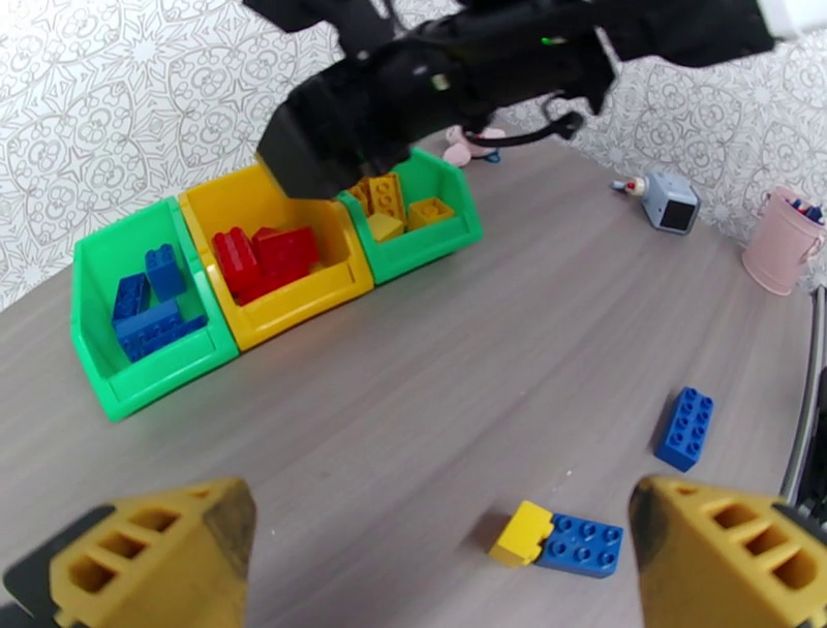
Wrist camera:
The Euclidean distance from the gripper fingertips to the red lego seen at (x=234, y=249) is 32 cm.
The gap between the jaw tips and the yellow plastic bin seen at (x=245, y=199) is about 39 cm.
